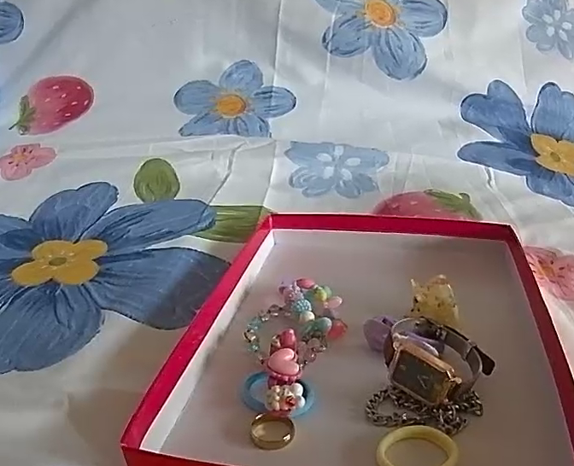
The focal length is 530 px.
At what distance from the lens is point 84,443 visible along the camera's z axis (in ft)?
0.760

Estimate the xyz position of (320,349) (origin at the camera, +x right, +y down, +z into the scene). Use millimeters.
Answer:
(21, 70, 313)

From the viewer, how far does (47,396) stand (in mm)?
262

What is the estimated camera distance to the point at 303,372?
297 mm

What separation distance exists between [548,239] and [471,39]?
0.339m

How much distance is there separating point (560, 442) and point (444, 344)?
9.7 centimetres

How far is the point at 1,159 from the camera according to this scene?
1.892ft

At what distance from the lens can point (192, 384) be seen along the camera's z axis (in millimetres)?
284

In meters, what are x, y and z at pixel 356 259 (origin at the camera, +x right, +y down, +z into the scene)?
(0.056, 0.021, 0.426)

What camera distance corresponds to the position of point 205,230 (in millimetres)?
457

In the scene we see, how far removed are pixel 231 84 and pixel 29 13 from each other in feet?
1.010

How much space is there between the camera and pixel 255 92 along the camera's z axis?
0.649 m

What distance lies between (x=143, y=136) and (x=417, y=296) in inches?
16.24

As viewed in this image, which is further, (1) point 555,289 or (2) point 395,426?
(1) point 555,289

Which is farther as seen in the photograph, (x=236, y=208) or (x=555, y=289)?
(x=236, y=208)

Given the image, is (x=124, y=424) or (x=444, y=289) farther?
(x=444, y=289)

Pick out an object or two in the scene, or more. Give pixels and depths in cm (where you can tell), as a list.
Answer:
- yellow ring (417, 456)
- chain (424, 412)
- yellow clip (433, 297): 32.6 cm
- beaded bracelet (298, 313)
- gold ring (275, 432)

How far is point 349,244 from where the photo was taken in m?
0.448
